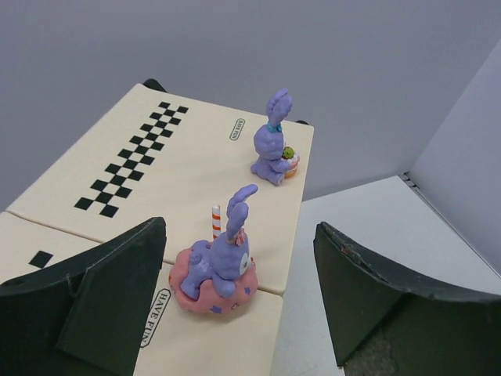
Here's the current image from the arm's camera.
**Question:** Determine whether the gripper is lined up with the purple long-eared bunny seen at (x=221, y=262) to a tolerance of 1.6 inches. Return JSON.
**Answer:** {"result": false}

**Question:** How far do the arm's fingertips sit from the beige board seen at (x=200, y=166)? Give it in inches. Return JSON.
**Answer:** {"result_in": 7.2}

